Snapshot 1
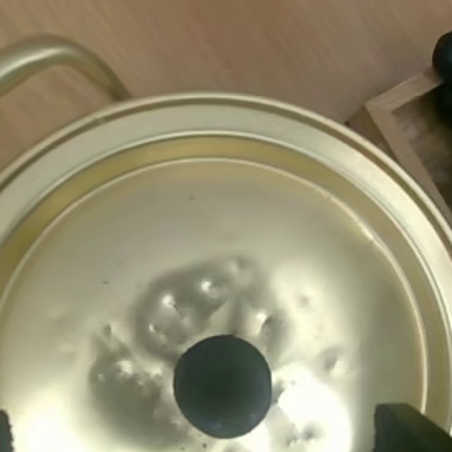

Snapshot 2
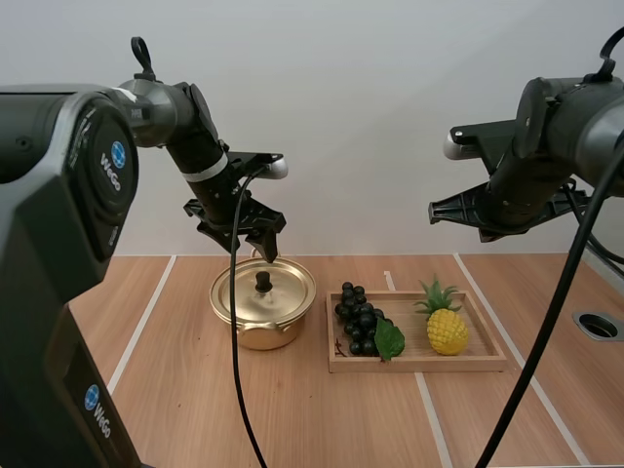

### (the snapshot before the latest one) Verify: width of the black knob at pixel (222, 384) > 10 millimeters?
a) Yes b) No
a

